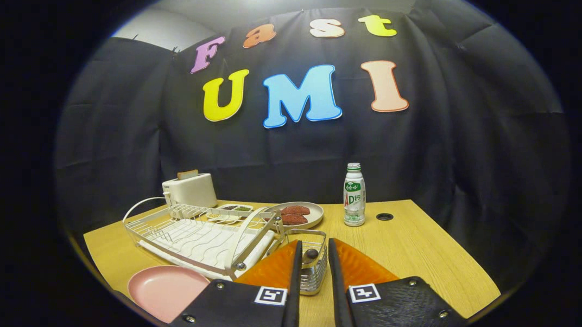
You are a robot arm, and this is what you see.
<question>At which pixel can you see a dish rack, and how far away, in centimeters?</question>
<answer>(200, 238), 40.6cm</answer>
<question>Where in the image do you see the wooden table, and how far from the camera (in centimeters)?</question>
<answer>(423, 251), 23.6cm</answer>
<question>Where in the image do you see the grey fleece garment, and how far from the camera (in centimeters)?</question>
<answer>The camera can't see the grey fleece garment from here.</answer>
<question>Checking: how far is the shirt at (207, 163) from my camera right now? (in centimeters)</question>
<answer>I don't see any shirt in this image.</answer>
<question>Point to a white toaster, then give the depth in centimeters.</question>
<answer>(190, 189), 60.5cm</answer>
